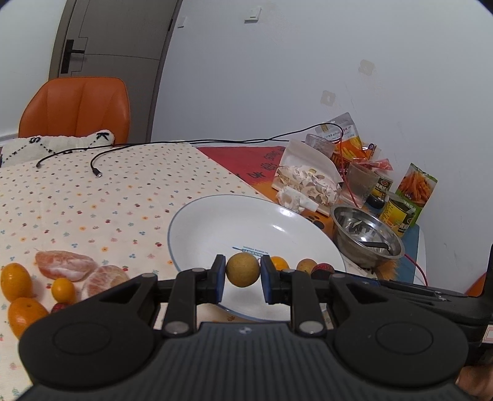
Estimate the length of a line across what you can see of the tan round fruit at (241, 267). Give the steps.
True size: about 2.2 cm
Opposite edges: (237, 253), (248, 286)
Size in pixels = sqrt((248 - 237)^2 + (286 - 253)^2) = 35 px
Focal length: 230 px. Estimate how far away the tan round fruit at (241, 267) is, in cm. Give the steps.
Distance = focal length * true size / size in pixels = 230 * 2.2 / 35 = 14.5 cm
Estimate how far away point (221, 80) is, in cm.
110.3
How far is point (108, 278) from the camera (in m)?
0.176
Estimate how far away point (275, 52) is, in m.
0.856
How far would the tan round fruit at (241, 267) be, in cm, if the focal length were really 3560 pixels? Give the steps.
Distance = focal length * true size / size in pixels = 3560 * 2.2 / 35 = 223.8 cm
